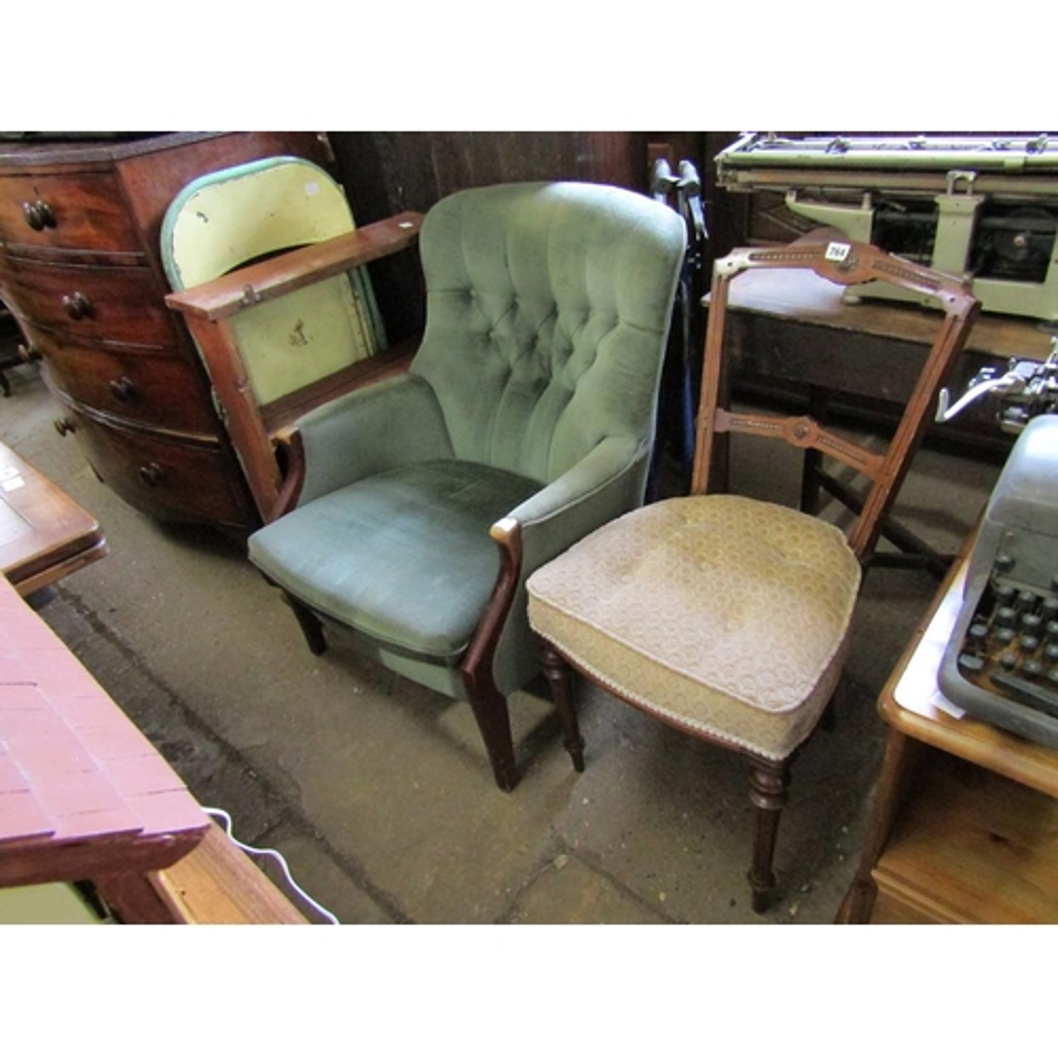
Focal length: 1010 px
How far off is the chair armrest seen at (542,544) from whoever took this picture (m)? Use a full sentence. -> The chair armrest seen at (542,544) is at a depth of 1.44 m.
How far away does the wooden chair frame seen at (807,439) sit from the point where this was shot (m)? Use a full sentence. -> The wooden chair frame seen at (807,439) is at a depth of 1.46 m.
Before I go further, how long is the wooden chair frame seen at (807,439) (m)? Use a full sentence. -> A ruler laid along the wooden chair frame seen at (807,439) would read about 0.91 m.
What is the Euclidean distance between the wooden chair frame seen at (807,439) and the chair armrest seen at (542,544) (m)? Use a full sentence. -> Going straight from the wooden chair frame seen at (807,439) to the chair armrest seen at (542,544) covers 0.41 m.
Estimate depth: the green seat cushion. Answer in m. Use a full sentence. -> In camera coordinates, the green seat cushion has a depth of 1.56 m.
